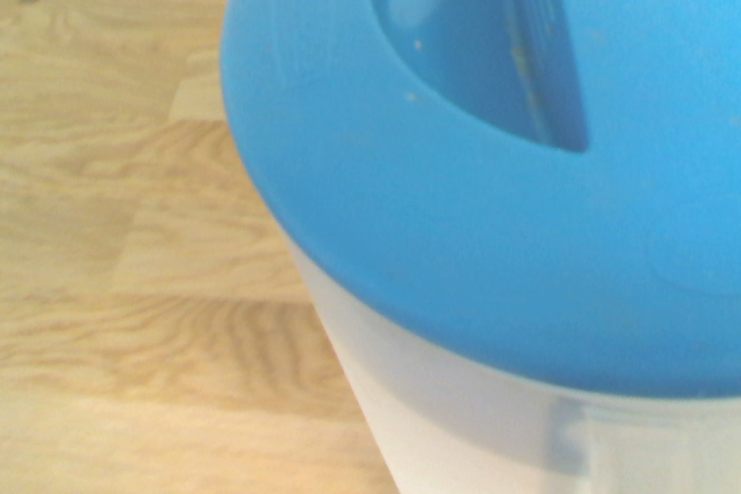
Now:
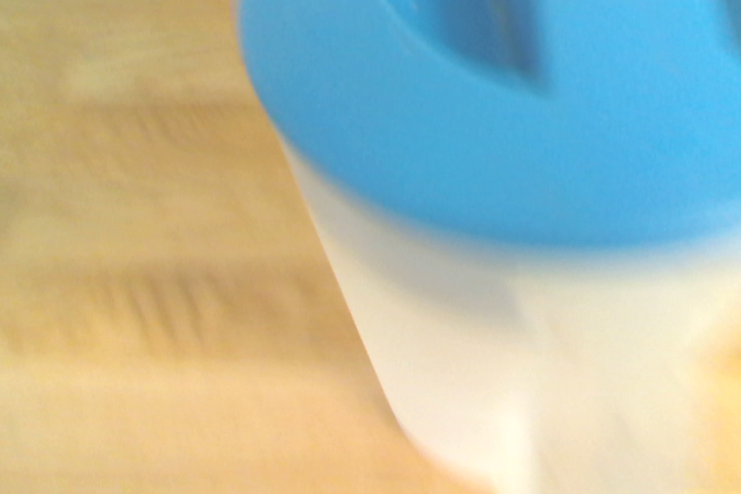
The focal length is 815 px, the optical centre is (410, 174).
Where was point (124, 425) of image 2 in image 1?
[223, 458]
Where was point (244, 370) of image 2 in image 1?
[344, 406]
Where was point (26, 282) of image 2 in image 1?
[128, 303]
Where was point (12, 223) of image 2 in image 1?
[115, 241]
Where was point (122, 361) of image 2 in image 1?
[221, 389]
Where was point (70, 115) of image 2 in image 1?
[173, 132]
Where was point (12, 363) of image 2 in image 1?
[113, 387]
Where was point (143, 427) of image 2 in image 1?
[242, 460]
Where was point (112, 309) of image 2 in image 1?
[212, 335]
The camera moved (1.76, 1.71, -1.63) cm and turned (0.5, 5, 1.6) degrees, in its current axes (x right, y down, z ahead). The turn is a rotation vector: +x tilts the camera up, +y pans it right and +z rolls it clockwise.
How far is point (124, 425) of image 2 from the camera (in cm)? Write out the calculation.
Same point in image 1: (223, 458)
Lens distortion: small
Without the rotation = (223, 458) rotated by (-0.5, -5, -1.6) degrees = (154, 479)
Parallax in y = 479 − 425 = 54 px
Pixels from centre = 479 − 174 = 305 px
Depth = (focal length × move down − pixels from centre × move ahead) / parallax = (815 × 1.71 − 305 × (-1.63)) / 54 = (1393.65 − (-497.15)) / 54 = 1890.8 / 54 = 35.0 cm
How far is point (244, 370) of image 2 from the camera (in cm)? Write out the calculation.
Same point in image 1: (344, 406)
Lens distortion: small
Without the rotation = (344, 406) rotated by (-0.5, -5, -1.6) degrees = (278, 419)
Parallax in y = 419 − 370 = 49 px
Pixels from centre = 419 − 174 = 245 px
Depth = (focal length × move down − pixels from centre × move ahead) / parallax = (815 × 1.71 − 245 × (-1.63)) / 49 = (1393.65 − (-399.35)) / 49 = 1793 / 49 = 36.6 cm
